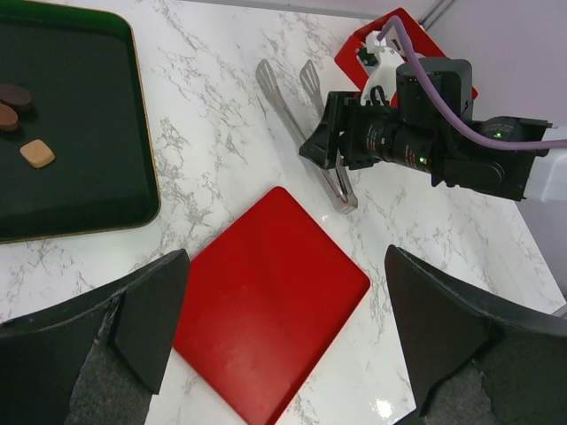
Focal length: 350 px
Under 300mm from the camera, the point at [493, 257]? no
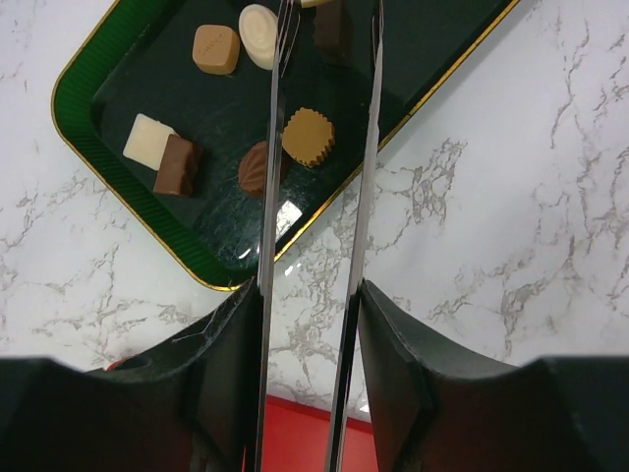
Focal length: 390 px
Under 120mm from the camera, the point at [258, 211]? no
